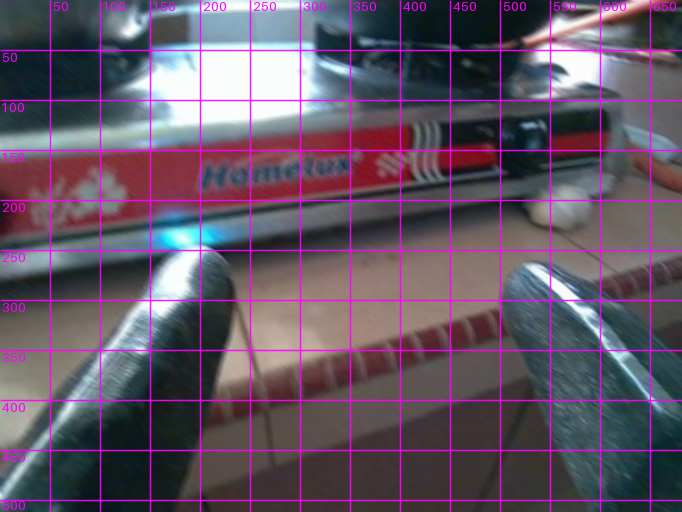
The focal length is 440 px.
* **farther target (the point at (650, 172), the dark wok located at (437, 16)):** the point at (650, 172)
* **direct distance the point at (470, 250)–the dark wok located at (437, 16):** 20 centimeters
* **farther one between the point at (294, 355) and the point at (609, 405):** the point at (294, 355)
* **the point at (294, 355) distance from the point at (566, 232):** 27 centimeters
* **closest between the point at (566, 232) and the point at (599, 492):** the point at (599, 492)
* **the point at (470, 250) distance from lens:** 34 centimeters
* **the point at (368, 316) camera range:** 28 centimeters
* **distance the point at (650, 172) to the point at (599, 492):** 52 centimeters
